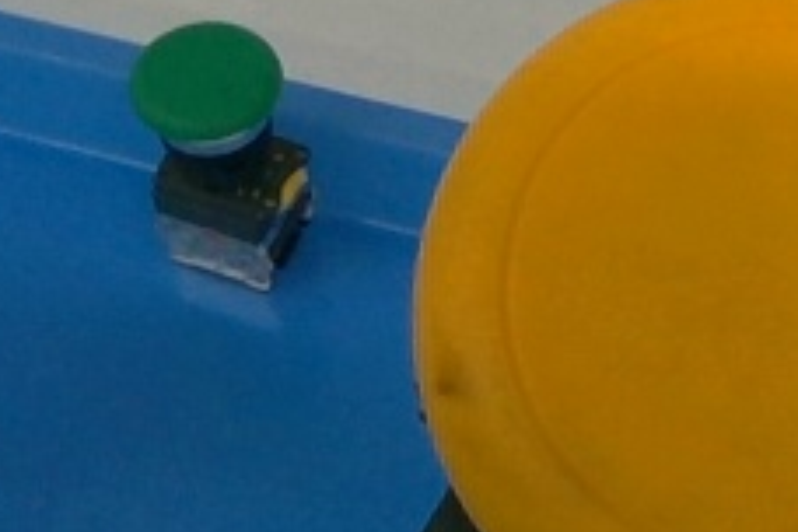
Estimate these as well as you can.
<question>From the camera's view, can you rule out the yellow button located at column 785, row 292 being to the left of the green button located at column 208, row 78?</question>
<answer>Yes.</answer>
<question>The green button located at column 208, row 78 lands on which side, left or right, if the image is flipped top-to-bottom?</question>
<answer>Left.</answer>
